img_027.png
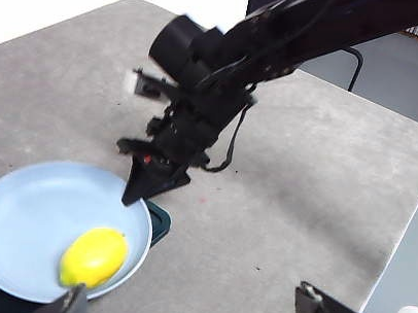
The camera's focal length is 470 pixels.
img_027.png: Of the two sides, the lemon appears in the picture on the left.
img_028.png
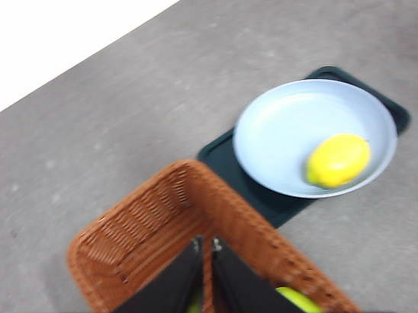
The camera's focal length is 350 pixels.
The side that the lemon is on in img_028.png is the right.
